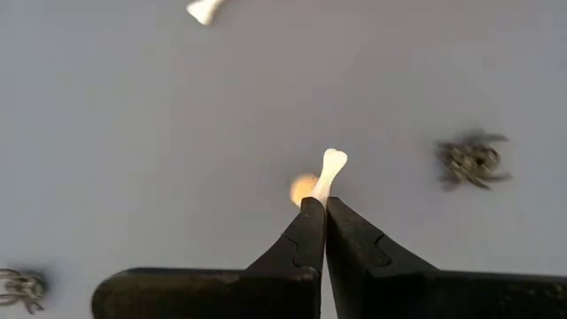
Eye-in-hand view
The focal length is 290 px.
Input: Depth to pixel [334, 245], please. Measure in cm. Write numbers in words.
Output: Eight centimetres.
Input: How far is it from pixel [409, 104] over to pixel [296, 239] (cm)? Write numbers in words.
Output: Ten centimetres.
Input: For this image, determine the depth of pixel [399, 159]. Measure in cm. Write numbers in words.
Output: Fourteen centimetres.
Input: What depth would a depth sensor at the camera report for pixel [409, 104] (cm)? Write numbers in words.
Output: Fourteen centimetres.
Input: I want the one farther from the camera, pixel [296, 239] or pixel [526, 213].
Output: Pixel [526, 213].
